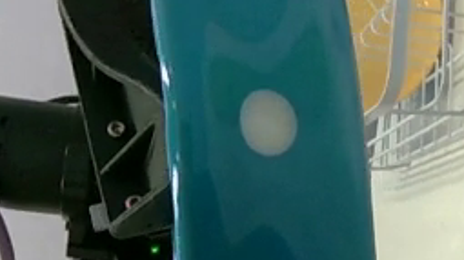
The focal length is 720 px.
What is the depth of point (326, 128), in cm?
8.8
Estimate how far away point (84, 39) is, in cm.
25.6
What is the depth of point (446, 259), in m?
0.60
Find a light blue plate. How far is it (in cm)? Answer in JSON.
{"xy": [266, 151], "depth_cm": 8.5}
